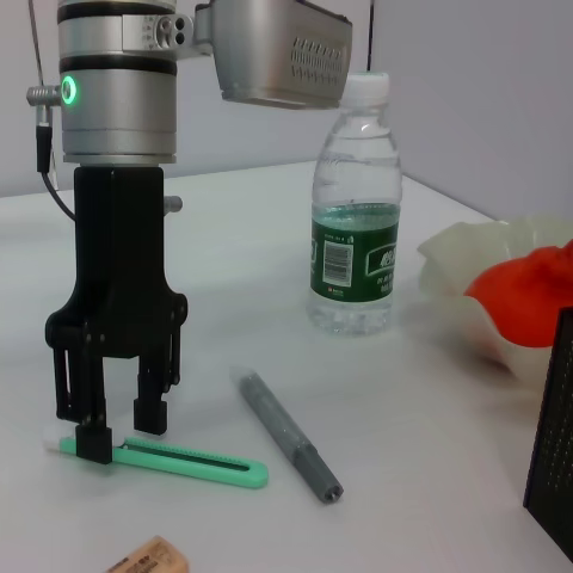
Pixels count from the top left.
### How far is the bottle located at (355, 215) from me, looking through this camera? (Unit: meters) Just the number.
0.487

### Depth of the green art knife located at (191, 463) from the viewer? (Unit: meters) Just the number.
0.389

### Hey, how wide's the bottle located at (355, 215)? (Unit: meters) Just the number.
0.059

